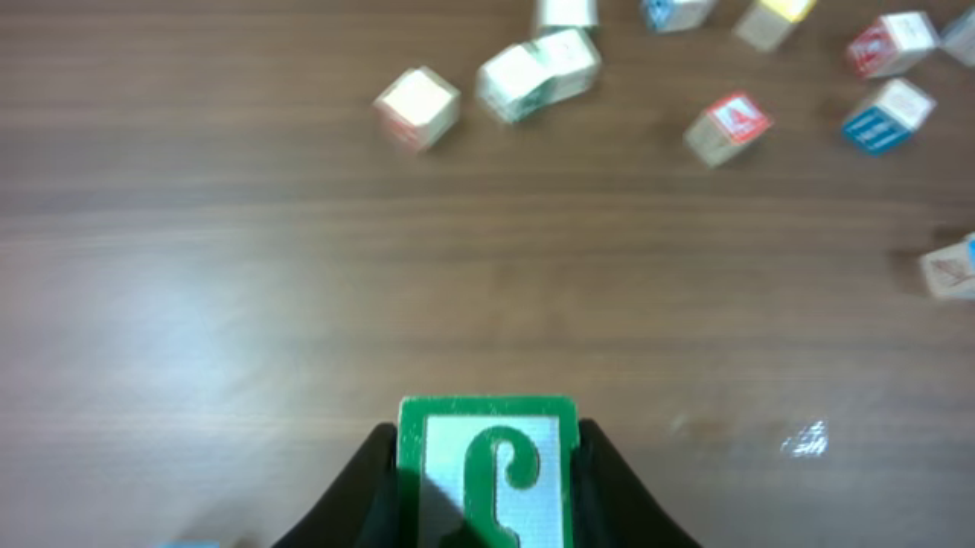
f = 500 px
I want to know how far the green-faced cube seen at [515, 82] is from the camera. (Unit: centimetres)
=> 29.8 centimetres
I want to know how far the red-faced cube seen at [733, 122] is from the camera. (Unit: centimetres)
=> 30.3 centimetres
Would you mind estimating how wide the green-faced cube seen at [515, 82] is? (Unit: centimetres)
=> 4.6 centimetres
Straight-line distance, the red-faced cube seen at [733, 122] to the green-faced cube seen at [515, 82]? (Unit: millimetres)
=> 136 millimetres
